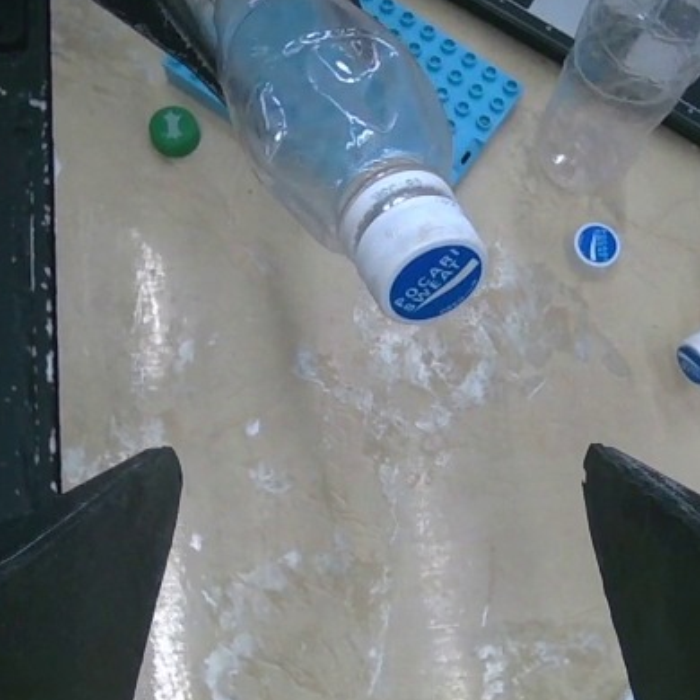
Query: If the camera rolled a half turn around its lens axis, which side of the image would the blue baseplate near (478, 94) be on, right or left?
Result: left
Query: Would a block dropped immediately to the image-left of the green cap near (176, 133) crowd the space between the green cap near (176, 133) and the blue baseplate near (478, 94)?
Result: no
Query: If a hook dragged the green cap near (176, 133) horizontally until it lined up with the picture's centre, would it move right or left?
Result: right
